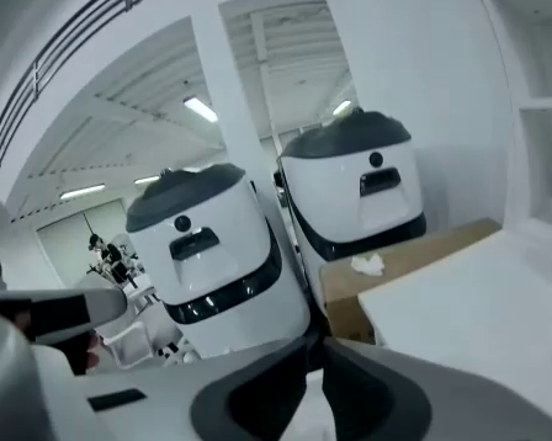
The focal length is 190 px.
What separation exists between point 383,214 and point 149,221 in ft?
2.65

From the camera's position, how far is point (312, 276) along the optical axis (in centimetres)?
86.4

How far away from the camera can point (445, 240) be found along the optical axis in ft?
1.26

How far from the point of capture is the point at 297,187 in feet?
2.35

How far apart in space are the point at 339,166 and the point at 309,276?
57.8 cm

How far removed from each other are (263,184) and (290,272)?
29.58 inches

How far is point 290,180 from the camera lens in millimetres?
767

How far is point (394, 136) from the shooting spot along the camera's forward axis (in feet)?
1.81

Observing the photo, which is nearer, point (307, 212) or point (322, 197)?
point (322, 197)

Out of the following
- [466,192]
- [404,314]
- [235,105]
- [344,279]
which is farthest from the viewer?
[235,105]

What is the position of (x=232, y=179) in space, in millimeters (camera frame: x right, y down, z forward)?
(-158, -148, 679)

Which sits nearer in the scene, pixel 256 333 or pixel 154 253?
pixel 154 253

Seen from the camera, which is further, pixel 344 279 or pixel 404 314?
pixel 344 279

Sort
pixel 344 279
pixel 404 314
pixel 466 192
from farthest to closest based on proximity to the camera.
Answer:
pixel 466 192 → pixel 344 279 → pixel 404 314

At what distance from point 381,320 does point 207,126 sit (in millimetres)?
5129

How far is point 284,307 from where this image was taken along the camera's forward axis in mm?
754

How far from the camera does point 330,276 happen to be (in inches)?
17.71

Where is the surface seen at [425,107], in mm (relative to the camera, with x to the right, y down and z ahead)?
(622, -530, 604)

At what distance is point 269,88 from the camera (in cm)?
326.1

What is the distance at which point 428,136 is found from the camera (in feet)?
2.12

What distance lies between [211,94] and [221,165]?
3.011 ft

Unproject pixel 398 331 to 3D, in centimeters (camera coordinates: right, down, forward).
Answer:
(14.3, 13.2, 16.6)

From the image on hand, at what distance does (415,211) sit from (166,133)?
466.9 centimetres
